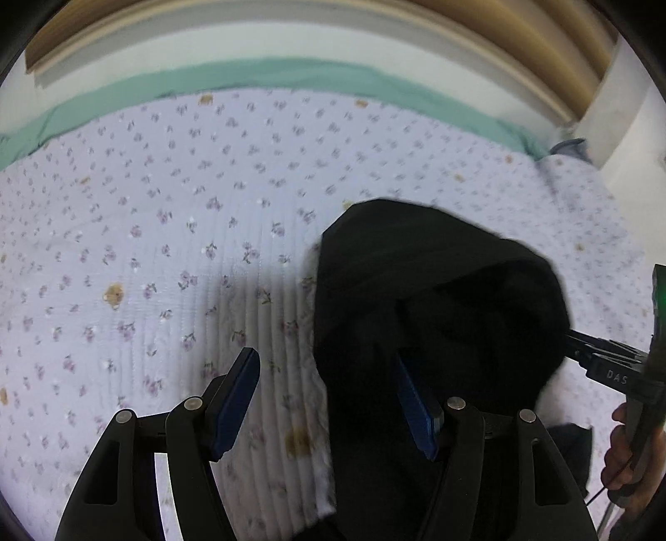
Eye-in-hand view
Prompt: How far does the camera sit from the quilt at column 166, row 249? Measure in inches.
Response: I'd estimate 8.3 inches.

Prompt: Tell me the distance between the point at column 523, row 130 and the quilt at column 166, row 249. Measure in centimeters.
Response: It comes to 82.1 centimeters.

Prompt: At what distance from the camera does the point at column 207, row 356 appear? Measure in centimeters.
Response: That's 18.7 centimeters.

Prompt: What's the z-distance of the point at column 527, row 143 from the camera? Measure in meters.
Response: It's roughly 0.450 meters from the lens.

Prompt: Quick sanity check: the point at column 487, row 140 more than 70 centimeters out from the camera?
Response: No

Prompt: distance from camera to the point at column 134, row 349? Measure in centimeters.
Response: I'd estimate 17.1 centimeters.

